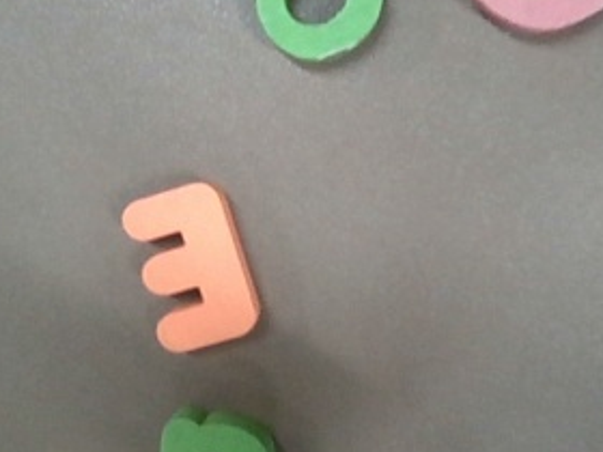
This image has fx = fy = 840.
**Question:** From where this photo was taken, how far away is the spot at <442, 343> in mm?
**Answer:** 170 mm or so.

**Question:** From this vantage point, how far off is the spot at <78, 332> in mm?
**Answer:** Looks like 176 mm.

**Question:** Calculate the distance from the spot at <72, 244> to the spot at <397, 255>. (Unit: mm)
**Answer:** Approximately 67 mm.

